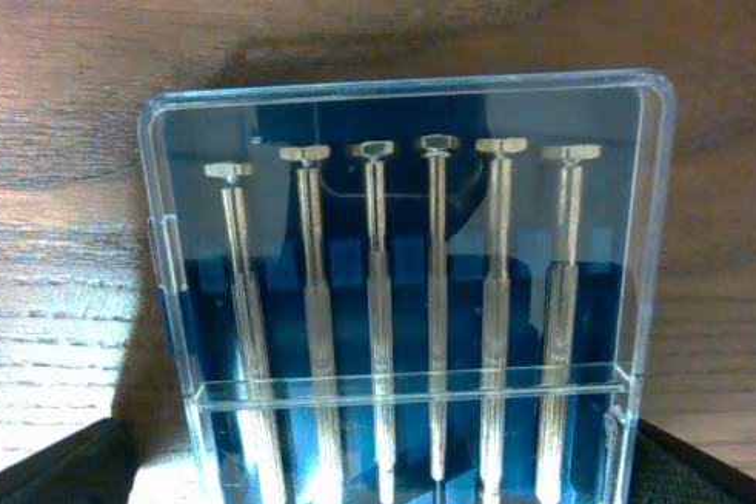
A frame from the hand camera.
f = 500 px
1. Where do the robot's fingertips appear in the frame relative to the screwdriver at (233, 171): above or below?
below
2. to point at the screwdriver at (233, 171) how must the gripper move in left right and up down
2.0 cm left; 5.4 cm up
